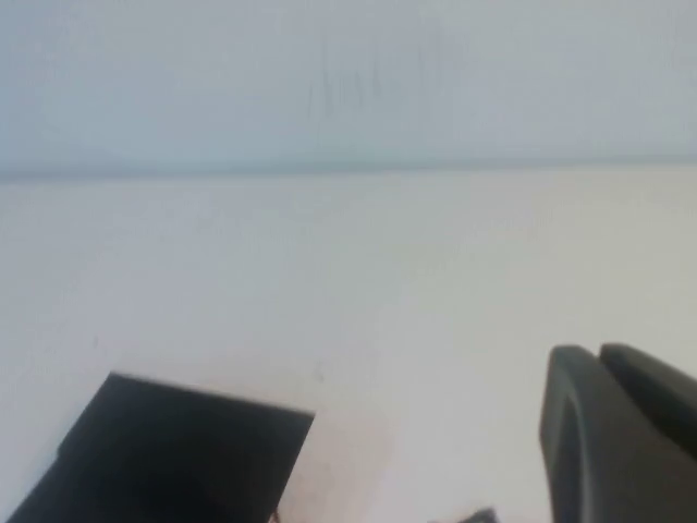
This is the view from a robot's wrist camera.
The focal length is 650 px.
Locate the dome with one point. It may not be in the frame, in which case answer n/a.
n/a
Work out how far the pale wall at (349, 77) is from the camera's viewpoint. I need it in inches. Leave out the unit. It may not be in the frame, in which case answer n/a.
28.1
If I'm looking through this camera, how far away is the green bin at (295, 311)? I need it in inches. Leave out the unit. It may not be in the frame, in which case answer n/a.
n/a
